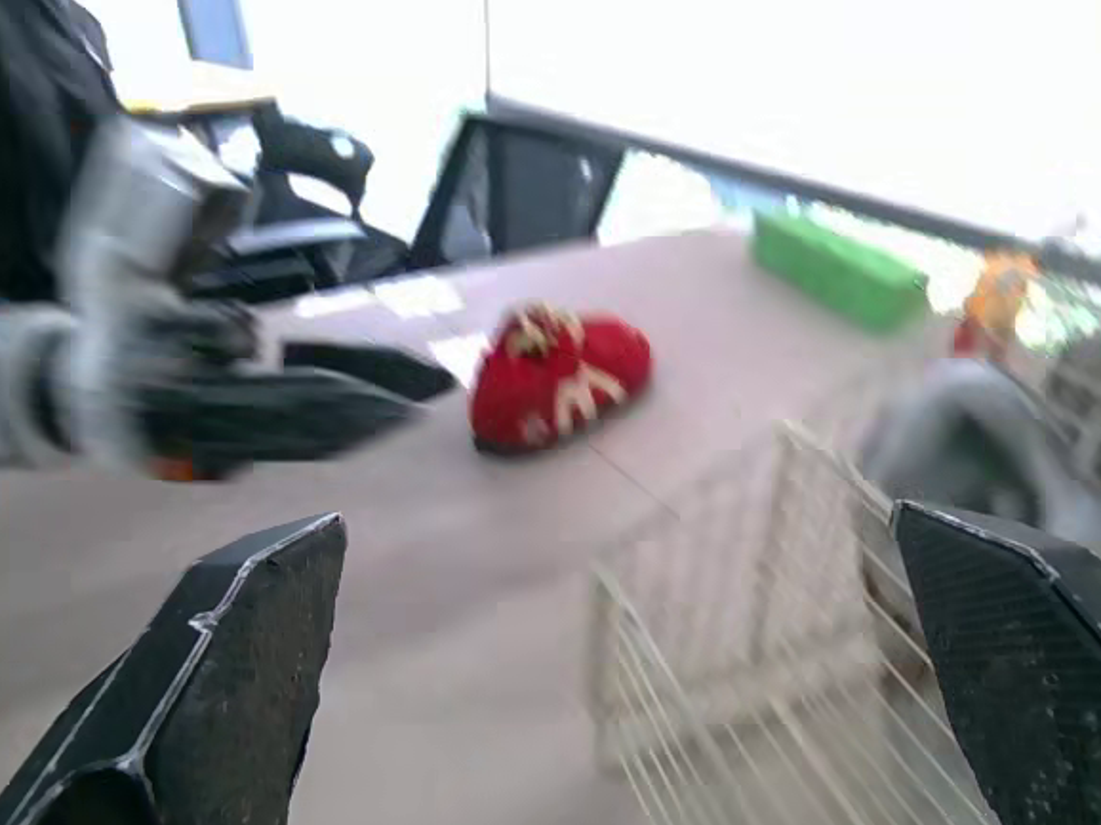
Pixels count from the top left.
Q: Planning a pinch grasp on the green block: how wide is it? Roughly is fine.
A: 2 inches
